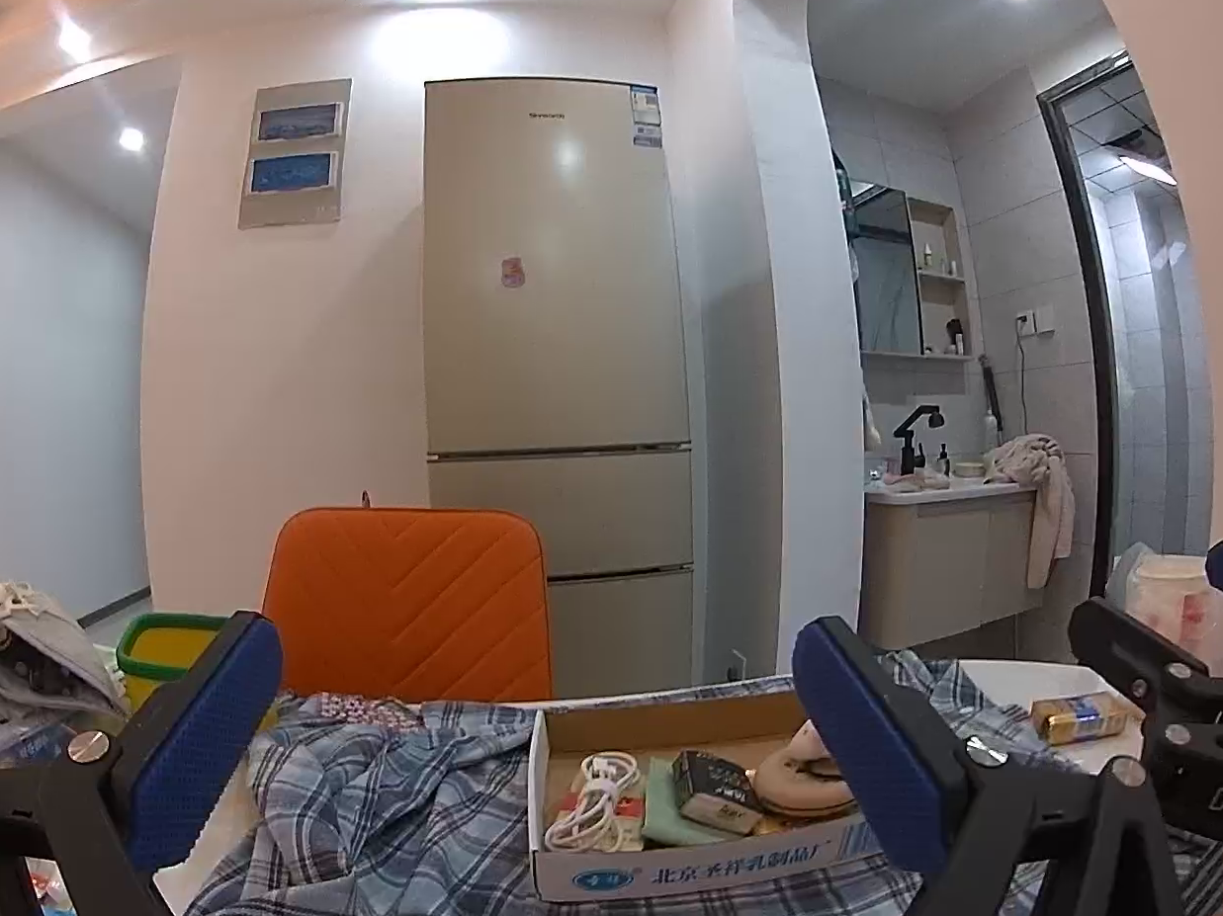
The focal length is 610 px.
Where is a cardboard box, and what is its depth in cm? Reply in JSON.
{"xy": [742, 729], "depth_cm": 43.0}
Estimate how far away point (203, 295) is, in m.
1.572
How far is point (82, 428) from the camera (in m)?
2.673
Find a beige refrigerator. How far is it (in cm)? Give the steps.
Pixel: (555, 318)
Edge pixels: (426, 390), (685, 382)
Apparent size = √((685 − 426)² + (390 − 382)²) = 259 px
Actual size ≈ 50.9 cm
Distance = focal length × actual size ÷ apparent size = 610 × 50.9 ÷ 259 = 119.9 cm
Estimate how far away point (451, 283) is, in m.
1.143
